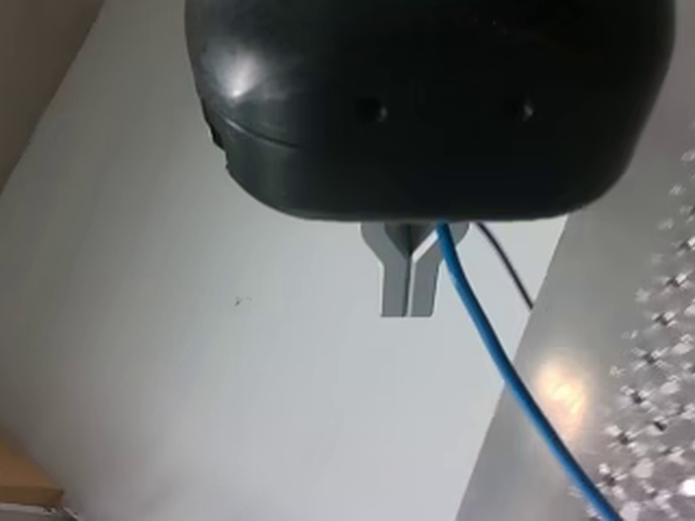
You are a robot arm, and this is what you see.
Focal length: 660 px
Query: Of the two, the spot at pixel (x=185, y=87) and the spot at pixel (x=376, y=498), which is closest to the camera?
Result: Between the spot at pixel (x=185, y=87) and the spot at pixel (x=376, y=498), the one more in the foreground is the spot at pixel (x=376, y=498).
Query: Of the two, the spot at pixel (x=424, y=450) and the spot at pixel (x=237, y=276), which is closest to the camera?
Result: Between the spot at pixel (x=424, y=450) and the spot at pixel (x=237, y=276), the one more in the foreground is the spot at pixel (x=424, y=450).
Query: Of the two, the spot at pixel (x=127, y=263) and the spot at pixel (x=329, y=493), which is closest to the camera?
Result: Between the spot at pixel (x=127, y=263) and the spot at pixel (x=329, y=493), the one more in the foreground is the spot at pixel (x=329, y=493).
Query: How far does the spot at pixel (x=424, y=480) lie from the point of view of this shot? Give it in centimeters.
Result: The distance between the lens and the spot at pixel (x=424, y=480) is 102.2 cm.
